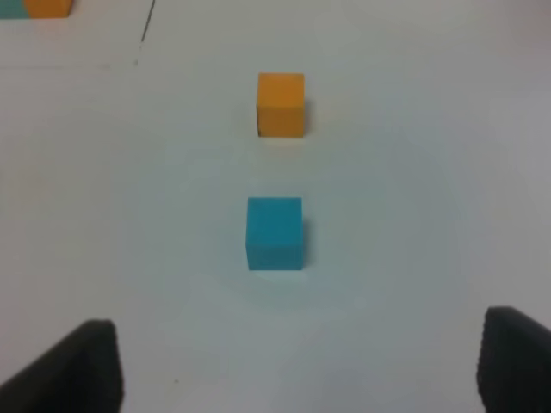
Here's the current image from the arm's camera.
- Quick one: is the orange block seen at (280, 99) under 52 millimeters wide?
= Yes
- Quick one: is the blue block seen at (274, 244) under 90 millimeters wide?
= Yes
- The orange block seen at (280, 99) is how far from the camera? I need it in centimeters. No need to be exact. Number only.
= 46
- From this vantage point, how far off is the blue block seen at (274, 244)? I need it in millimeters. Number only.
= 372
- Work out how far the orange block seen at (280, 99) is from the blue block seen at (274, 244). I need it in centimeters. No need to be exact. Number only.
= 15
